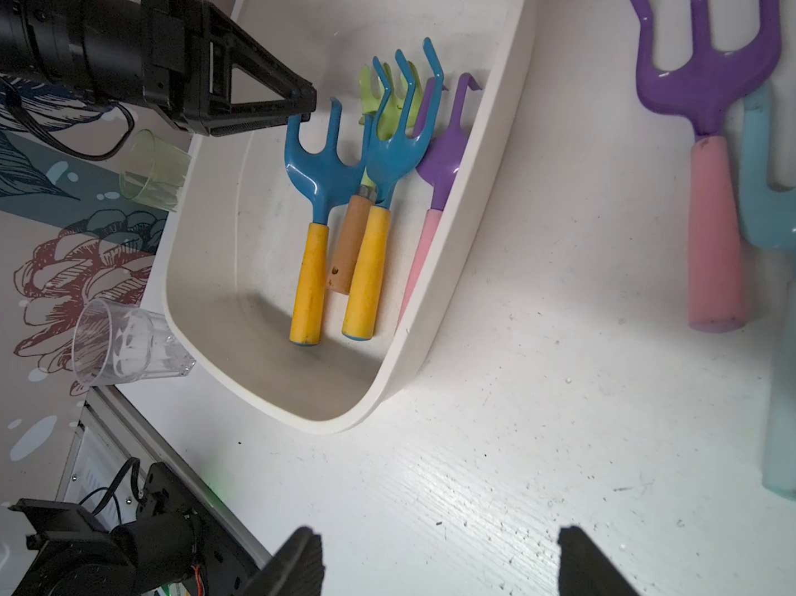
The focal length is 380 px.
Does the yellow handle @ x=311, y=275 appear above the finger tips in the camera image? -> yes
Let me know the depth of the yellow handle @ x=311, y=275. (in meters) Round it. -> 0.32
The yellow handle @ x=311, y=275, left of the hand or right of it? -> left
